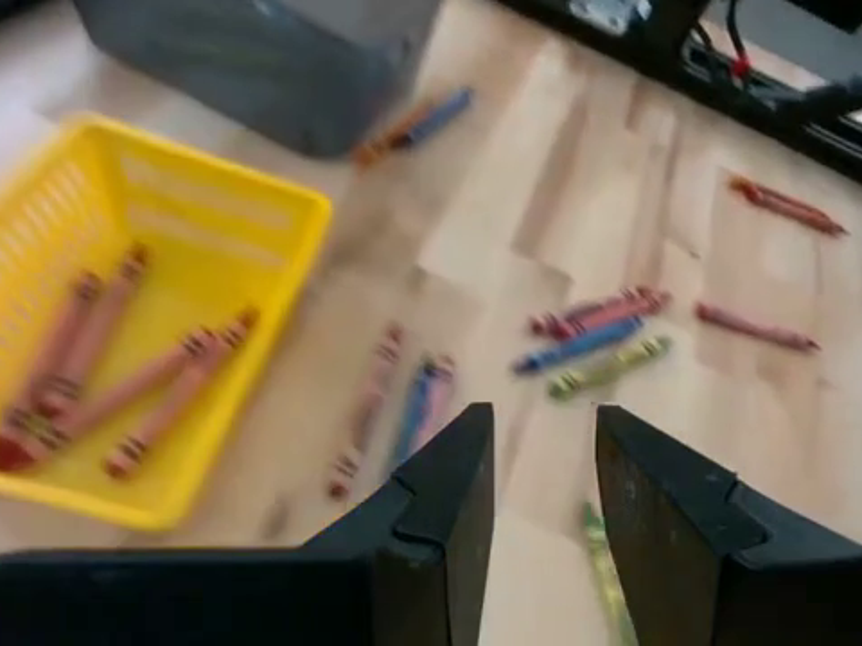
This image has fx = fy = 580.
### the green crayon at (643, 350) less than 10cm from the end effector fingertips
no

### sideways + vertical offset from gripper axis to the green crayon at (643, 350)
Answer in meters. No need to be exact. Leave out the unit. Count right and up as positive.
[0.08, -0.07]

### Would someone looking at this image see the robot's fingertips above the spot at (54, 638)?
yes

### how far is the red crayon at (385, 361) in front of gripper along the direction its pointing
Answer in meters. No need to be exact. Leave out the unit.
0.17

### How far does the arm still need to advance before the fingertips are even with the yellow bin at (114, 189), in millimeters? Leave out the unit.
170

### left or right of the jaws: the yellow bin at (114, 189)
left

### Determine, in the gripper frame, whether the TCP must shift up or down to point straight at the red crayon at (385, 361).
down

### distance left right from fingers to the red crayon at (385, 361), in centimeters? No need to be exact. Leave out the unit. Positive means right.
-6

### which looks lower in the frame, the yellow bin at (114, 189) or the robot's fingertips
the robot's fingertips

